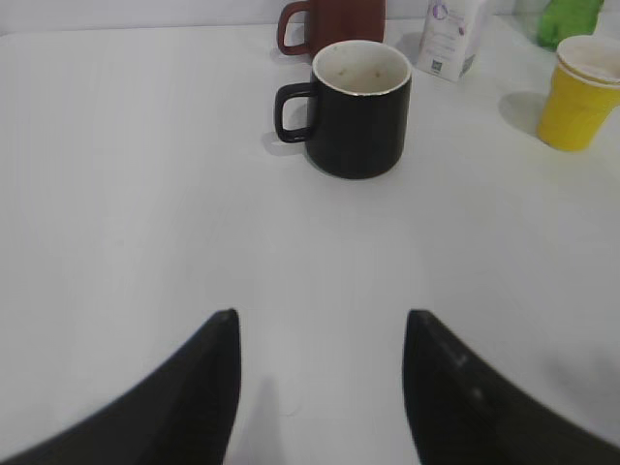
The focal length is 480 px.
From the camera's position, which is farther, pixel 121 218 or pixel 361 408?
pixel 121 218

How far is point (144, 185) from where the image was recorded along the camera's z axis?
407mm

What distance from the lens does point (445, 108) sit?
0.49 meters

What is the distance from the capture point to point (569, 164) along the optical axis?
433mm

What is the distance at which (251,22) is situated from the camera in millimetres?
604

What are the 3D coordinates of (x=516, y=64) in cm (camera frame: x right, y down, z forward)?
(23.6, -17.4, 55.0)

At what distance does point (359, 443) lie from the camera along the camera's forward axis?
27.1cm

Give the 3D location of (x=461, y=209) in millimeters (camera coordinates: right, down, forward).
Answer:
(124, -5, 393)

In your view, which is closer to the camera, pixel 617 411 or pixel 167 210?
pixel 617 411

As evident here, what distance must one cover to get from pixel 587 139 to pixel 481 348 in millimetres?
245

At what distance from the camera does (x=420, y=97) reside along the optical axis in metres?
0.50

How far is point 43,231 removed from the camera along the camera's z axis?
371mm

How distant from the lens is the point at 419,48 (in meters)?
0.53

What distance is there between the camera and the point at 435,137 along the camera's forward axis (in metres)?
0.46

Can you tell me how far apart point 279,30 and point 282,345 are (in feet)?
1.12

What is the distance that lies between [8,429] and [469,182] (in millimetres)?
373

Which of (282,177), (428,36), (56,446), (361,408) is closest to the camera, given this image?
(56,446)

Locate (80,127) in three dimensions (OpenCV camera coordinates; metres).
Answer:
(-0.219, -0.085, 0.458)

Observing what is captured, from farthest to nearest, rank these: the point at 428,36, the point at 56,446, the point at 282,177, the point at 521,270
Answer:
the point at 428,36
the point at 282,177
the point at 521,270
the point at 56,446

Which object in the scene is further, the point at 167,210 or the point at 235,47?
the point at 235,47

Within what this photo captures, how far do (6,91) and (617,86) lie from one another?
1.877 feet

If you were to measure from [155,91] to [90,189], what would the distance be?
0.15m

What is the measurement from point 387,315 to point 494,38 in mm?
427
